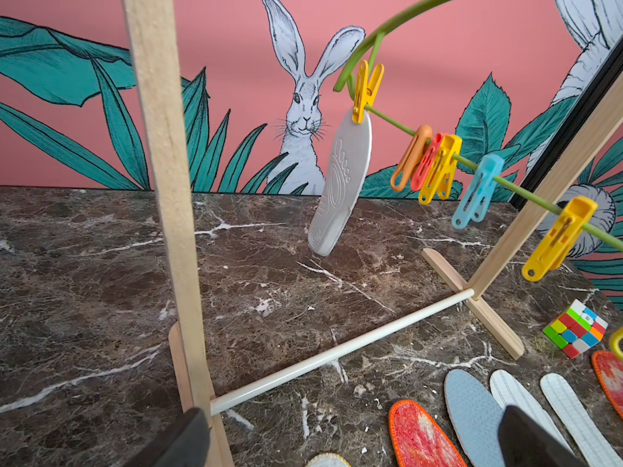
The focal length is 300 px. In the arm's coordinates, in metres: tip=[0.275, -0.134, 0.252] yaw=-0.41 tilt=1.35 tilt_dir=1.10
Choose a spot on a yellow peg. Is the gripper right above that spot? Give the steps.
Yellow peg: pixel (557, 243)
Where the gripper would land: below the image
Gap right in the image ≈ 0.134 m
Gap up in the image ≈ 0.109 m
Image right, in the arm's axes = (cos(yaw), sin(yaw)) = (cos(-0.41), sin(-0.41)) = (0.917, -0.399)
Image up, in the arm's axes = (-sin(yaw), cos(yaw)) = (0.399, 0.917)
Move = gap right * image right + gap up * image up = 0.134 * (0.917, -0.399) + 0.109 * (0.399, 0.917) = (0.166, 0.046) m
Target = tip + move = (0.275, -0.134) + (0.166, 0.046) = (0.441, -0.088) m
Length of the move = sqrt(0.166^2 + 0.046^2) = 0.172 m
Lined up (within 0.02 m)? 0.172 >= 0.02, so no
